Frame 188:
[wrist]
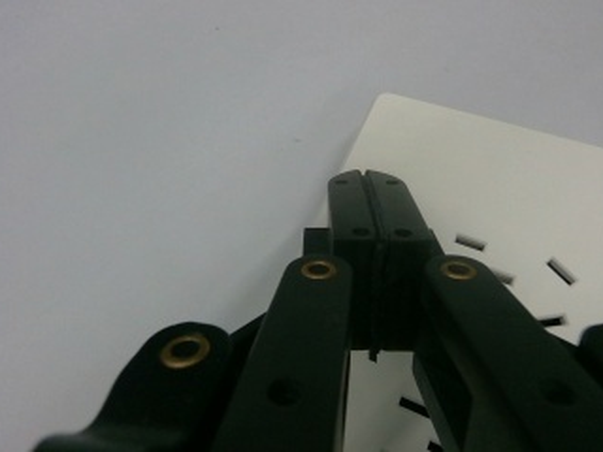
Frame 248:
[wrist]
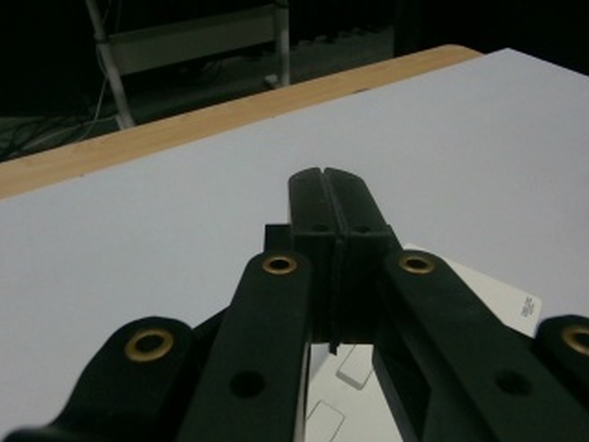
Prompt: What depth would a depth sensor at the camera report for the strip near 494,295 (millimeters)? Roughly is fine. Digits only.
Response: 234

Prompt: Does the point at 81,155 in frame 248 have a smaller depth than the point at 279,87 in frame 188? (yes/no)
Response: no

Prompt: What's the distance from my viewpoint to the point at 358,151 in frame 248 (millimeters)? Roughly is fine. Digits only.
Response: 401

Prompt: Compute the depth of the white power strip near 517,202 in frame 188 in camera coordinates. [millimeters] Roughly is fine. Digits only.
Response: 112

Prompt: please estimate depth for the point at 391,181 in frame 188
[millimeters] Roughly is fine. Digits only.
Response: 114

